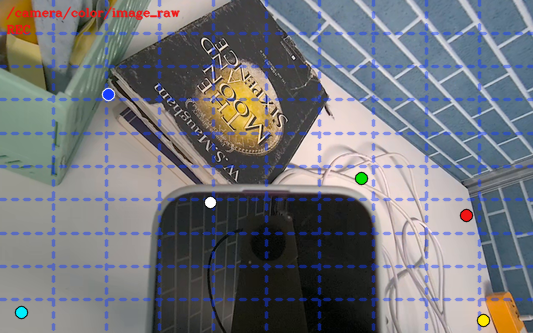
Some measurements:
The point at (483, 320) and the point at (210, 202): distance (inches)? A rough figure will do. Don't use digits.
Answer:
twenty-five inches
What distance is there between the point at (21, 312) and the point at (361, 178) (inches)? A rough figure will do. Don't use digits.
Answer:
fifteen inches
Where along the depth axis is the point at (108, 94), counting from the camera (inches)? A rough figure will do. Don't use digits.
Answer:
nine inches
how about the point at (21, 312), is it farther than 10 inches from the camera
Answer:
no
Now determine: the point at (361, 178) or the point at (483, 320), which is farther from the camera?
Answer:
the point at (483, 320)
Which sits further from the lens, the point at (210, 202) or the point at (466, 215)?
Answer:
the point at (466, 215)
